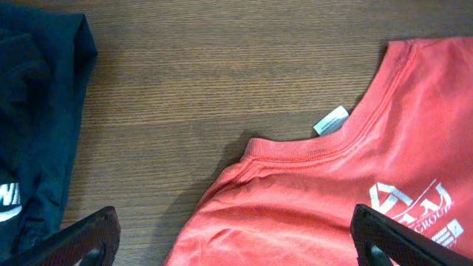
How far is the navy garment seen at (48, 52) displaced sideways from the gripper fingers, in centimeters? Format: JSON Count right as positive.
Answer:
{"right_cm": -12.6}
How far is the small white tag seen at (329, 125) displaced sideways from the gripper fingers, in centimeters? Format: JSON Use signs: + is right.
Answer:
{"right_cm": 8.4}
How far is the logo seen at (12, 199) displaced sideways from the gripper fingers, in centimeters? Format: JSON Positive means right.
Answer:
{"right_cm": -15.0}
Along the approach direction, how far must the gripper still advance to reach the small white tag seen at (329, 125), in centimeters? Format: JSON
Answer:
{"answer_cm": 12.7}
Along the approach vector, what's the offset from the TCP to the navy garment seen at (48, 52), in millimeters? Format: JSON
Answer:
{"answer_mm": 96}
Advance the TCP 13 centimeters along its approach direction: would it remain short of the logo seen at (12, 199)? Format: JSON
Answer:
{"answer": false}
